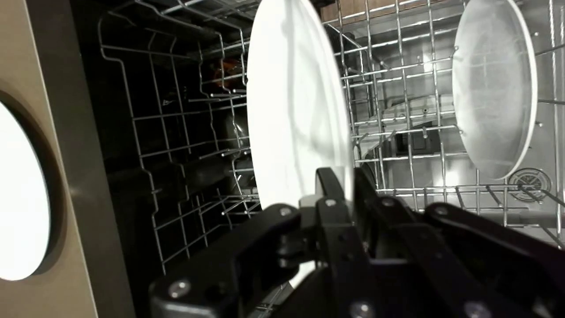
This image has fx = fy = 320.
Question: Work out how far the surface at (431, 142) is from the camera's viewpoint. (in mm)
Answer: Around 490 millimetres.

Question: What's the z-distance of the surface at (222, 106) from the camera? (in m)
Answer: That's 0.610 metres.

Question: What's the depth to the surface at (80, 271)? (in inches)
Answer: Looks like 12.4 inches.

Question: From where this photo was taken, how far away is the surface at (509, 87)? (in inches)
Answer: Maybe 11.8 inches.

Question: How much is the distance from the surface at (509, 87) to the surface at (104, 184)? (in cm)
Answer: They're about 40.5 centimetres apart.

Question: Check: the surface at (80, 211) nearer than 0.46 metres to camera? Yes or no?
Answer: yes

